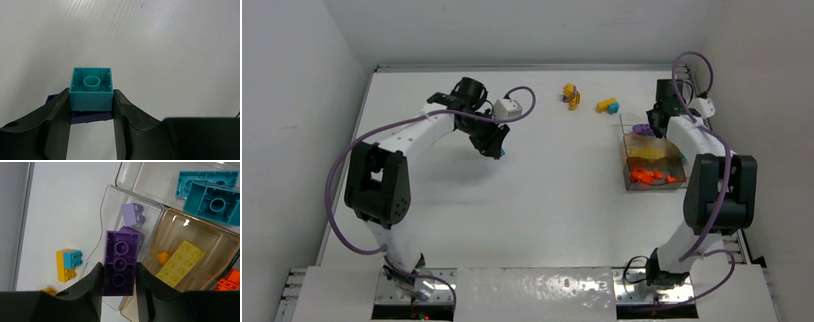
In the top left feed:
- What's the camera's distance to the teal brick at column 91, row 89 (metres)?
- around 0.131 m
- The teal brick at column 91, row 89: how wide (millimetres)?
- around 32 mm
